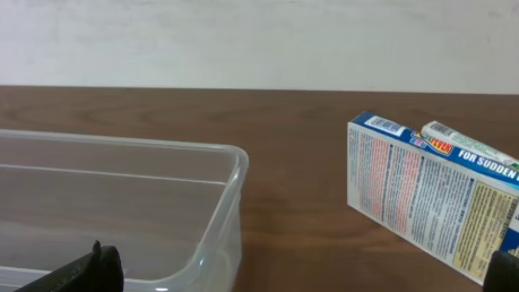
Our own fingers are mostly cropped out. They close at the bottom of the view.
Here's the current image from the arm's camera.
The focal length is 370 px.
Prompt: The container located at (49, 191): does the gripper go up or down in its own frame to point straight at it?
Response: down

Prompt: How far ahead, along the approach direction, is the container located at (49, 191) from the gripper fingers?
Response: about 8.1 inches

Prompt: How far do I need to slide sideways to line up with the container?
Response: left: 9.0 inches

